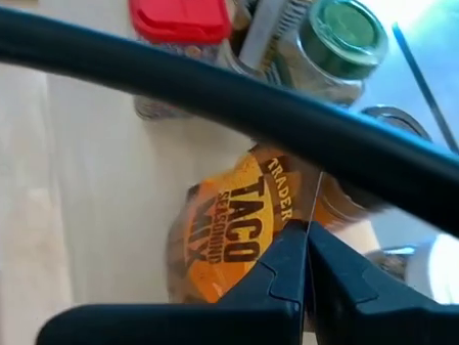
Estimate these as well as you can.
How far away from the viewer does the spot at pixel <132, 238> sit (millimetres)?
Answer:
338
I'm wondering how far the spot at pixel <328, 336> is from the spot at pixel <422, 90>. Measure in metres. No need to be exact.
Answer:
2.07
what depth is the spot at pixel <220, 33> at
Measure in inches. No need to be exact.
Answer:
7
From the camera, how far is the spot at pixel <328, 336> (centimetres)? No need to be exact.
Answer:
7
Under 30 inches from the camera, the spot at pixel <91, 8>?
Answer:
Yes
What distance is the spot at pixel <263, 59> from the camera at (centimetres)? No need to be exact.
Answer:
24
